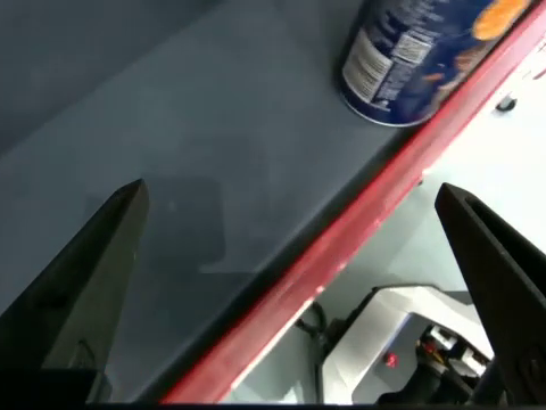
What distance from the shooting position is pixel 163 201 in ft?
0.617

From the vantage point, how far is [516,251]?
98 millimetres

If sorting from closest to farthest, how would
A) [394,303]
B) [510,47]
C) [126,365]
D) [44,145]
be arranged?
[126,365], [44,145], [510,47], [394,303]

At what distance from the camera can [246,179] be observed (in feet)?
0.642

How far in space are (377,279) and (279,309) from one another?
1027 millimetres

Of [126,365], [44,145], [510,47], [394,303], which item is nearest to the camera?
[126,365]

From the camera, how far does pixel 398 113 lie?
0.205 metres

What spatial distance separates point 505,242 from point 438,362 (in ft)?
3.194

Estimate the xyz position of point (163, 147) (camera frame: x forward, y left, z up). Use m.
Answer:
(0.198, 0.059, 0.030)

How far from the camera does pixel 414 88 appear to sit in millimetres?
188

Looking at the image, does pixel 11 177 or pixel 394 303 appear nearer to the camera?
pixel 11 177

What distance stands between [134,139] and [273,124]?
0.076 meters

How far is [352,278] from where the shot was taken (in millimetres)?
1133

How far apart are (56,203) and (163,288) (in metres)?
0.070

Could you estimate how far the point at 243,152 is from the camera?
202 millimetres

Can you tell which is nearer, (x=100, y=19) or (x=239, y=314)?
(x=239, y=314)

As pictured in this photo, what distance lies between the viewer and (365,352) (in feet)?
2.837

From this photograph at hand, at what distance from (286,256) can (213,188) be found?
2.01 inches

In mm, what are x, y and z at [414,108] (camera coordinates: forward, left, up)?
(203, -76, 52)

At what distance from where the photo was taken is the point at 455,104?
0.753ft

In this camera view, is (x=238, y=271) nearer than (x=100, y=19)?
Yes

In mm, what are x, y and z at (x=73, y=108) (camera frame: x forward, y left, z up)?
(202, 110, 52)

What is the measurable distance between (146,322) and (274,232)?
0.073 meters
